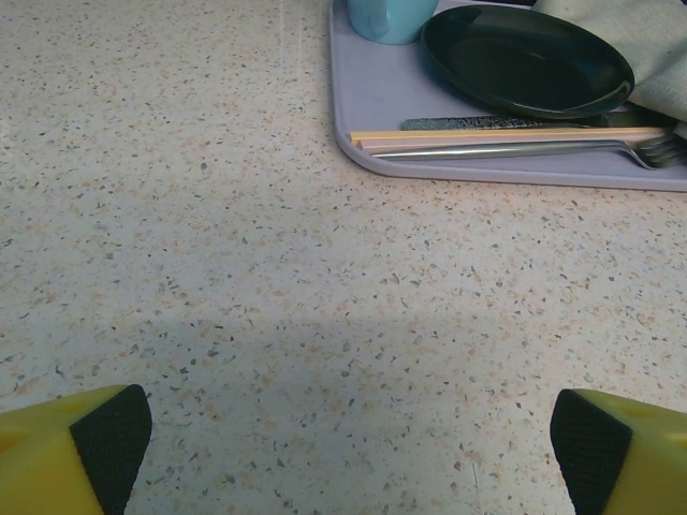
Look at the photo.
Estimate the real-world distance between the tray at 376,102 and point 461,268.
12.9cm
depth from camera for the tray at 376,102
27.0cm
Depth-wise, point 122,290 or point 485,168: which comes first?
point 122,290
